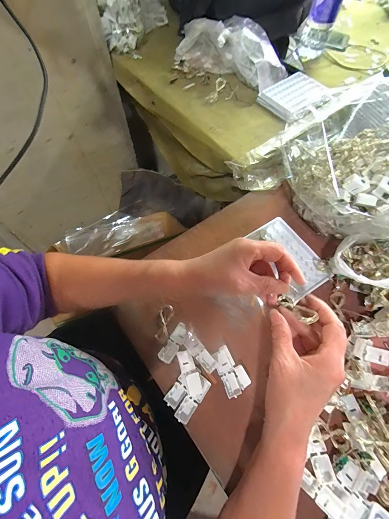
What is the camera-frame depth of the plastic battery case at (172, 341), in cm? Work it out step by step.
Edges: (185, 325), (161, 361)
True size across the view ≈ 5.8 cm
Apparent size = √((185 - 161)² + (361 - 325)²) = 43 px
Focal length ≈ 250 px
Depth = focal length × true size / apparent size = 250 × 5.8 / 43 = 33.7 cm
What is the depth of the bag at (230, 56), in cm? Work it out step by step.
Edges: (177, 47), (287, 76)
True size across the view ≈ 24.6 cm
Apparent size = √((287 - 177)² + (76 - 47)²) = 114 px
Depth = focal length × true size / apparent size = 250 × 24.6 / 114 = 53.9 cm
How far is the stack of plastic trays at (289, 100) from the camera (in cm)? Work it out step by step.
Edges: (257, 100), (330, 98)
True size across the view ≈ 15.7 cm
Apparent size = √((330 - 257)² + (100 - 98)²) = 73 px
Depth = focal length × true size / apparent size = 250 × 15.7 / 73 = 53.8 cm
